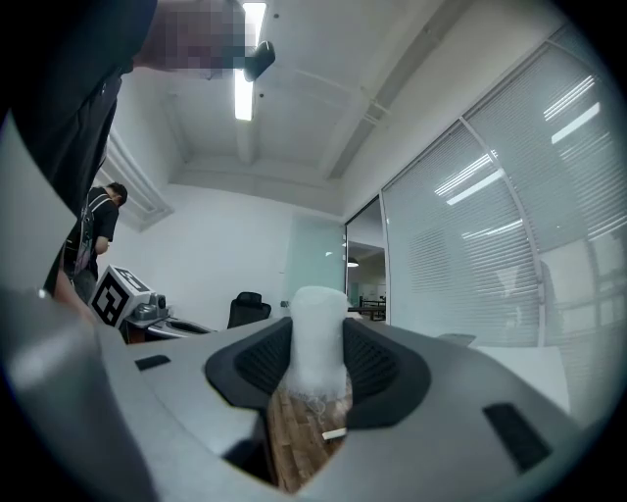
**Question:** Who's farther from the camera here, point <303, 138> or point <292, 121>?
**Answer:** point <303, 138>

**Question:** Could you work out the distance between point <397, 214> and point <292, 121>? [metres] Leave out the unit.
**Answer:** 1.89

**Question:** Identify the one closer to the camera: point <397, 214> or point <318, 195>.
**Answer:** point <397, 214>

